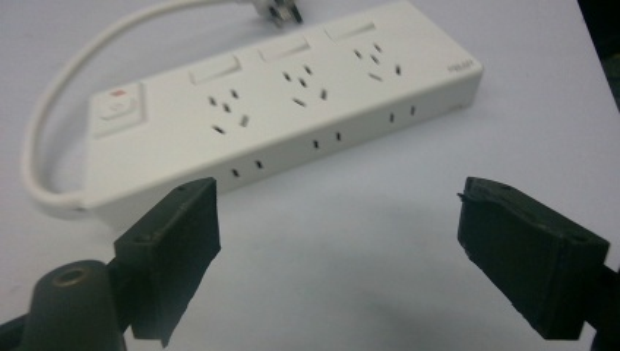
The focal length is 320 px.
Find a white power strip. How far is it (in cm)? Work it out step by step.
Location: (242, 114)
Opposite edges: (87, 168), (451, 42)
Size in pixels = sqrt((451 - 87)**2 + (168 - 42)**2) = 385 px
Real size ~ 21.0 cm
Distance = focal length * real size / size in pixels = 320 * 21.0 / 385 = 17.5 cm
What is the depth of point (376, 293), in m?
0.13
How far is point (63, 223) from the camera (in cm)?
17.0
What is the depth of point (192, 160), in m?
0.15
